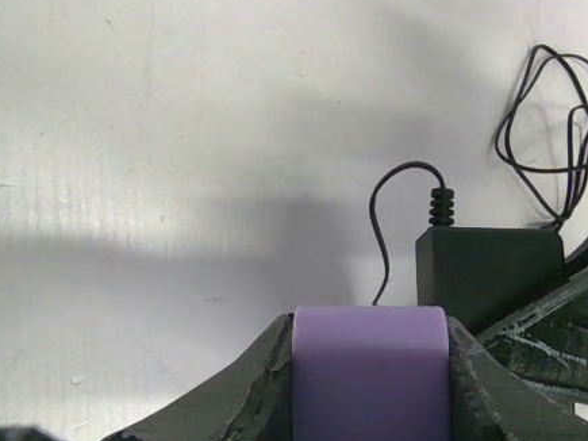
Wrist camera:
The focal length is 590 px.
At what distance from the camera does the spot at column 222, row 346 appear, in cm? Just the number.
26.4
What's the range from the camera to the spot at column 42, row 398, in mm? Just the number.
235
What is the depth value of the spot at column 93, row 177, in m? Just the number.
0.261
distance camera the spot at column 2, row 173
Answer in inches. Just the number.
9.8
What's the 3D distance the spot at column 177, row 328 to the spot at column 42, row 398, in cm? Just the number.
5.6
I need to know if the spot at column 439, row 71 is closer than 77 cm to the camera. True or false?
True
